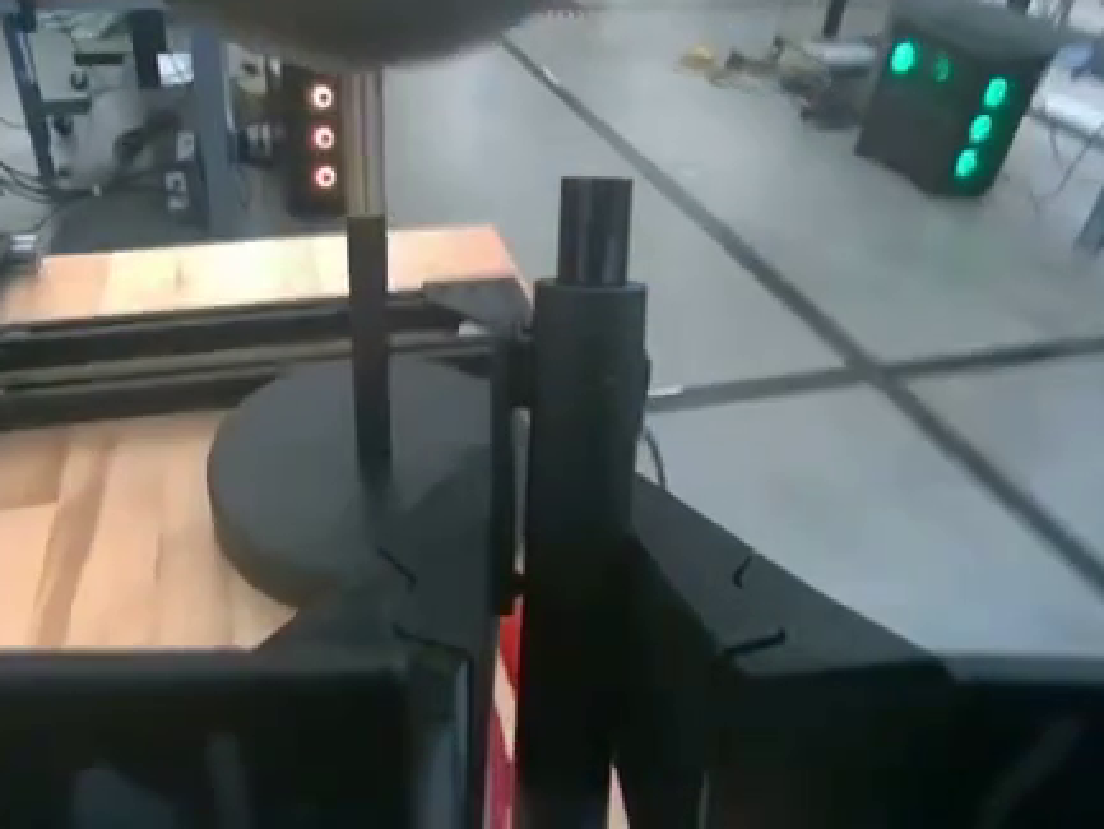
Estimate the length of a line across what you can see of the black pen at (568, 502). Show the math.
Real span ≈ 1.0 cm
Endpoints: (528, 501), (630, 505)
Apparent span = √((630 - 528)² + (505 - 501)²) = 102 px
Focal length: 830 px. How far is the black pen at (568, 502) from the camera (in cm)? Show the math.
Depth = focal length · real span / apparent span = 830 · 1.0 / 102 = 8.1 cm
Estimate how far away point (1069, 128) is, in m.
2.67
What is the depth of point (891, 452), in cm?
168.2
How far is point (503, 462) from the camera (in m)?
0.09
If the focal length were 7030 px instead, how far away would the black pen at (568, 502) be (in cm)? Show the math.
Depth = focal length · real span / apparent span = 7030 · 1.0 / 102 = 68.9 cm
